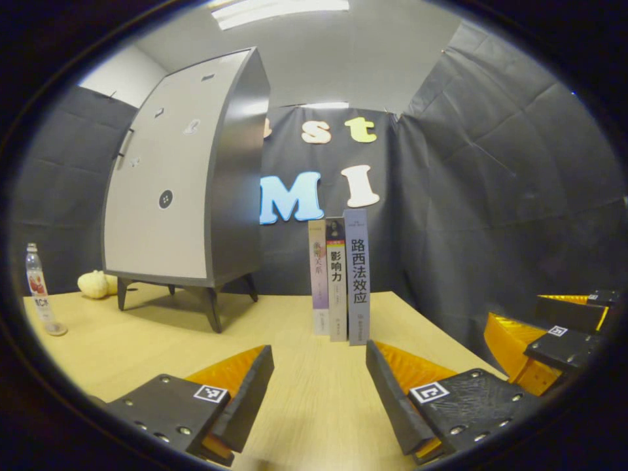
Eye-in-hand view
- How far is it from the surface at x=460, y=202 over to the grey cabinet at x=172, y=182? Round it. Reply in plain English.
- Measured in 3D, the distance from the surface at x=460, y=202 to the grey cabinet at x=172, y=182 is 94 cm.
- How far back from the lens is the grey cabinet at x=172, y=182? Round it. Reply in plain English.
- The estimated depth of the grey cabinet at x=172, y=182 from the camera is 38 cm.
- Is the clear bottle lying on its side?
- No, it's upright.
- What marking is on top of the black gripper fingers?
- Each has a small black-and-white square fiducial-style tag.
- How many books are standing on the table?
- There are three books standing on the table.
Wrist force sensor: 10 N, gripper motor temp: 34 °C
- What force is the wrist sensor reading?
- 10 N
